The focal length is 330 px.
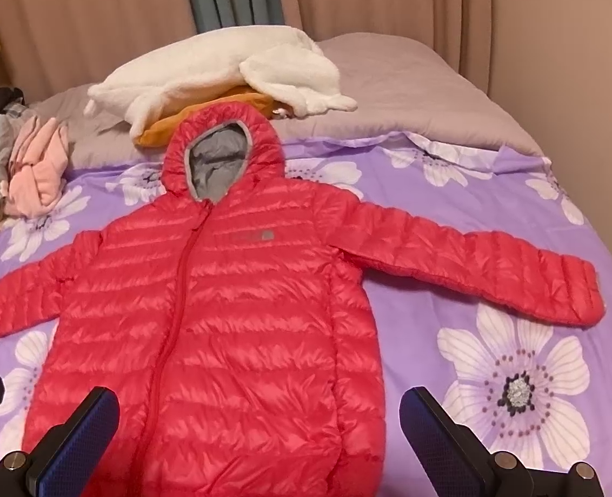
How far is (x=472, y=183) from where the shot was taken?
21.28 inches

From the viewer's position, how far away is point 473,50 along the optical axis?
118.1 cm

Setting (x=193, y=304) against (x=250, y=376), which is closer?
(x=250, y=376)

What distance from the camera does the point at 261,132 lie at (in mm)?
572

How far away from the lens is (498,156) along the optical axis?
58.8 centimetres

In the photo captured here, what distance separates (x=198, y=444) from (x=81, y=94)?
1.50 m

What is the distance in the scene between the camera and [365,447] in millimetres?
235

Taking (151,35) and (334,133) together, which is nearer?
(334,133)

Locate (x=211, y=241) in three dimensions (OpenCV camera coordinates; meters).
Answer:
(-0.124, -0.010, 0.427)

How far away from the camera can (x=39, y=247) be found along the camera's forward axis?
0.53m

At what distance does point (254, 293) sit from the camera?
357 mm

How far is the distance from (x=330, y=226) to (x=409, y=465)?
29.3 cm

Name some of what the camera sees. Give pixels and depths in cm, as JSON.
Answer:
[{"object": "red hooded puffer jacket", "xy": [220, 345], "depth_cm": 31.6}, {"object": "purple flowered bedspread", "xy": [517, 388], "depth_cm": 28.2}]

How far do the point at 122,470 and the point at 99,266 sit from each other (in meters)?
0.31

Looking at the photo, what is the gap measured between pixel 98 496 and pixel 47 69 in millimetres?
1792

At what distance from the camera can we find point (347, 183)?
22.00 inches

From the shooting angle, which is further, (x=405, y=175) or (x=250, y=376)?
(x=405, y=175)

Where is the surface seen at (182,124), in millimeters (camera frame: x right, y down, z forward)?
(-227, -245, 578)
